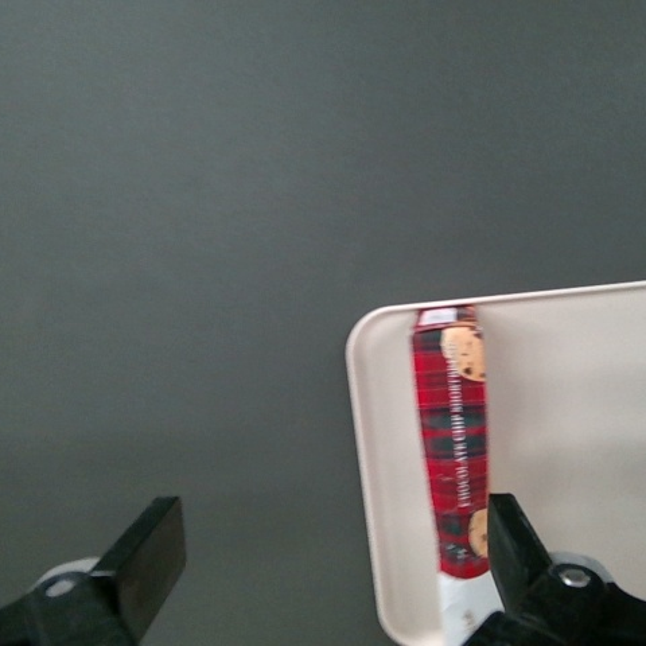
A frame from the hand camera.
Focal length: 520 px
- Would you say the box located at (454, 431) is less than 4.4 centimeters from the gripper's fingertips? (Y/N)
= N
